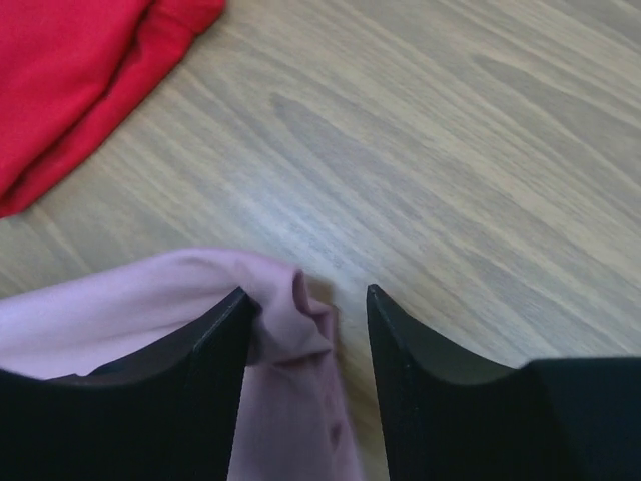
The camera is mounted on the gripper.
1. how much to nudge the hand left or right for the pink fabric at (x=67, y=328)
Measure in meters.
left by 0.102 m
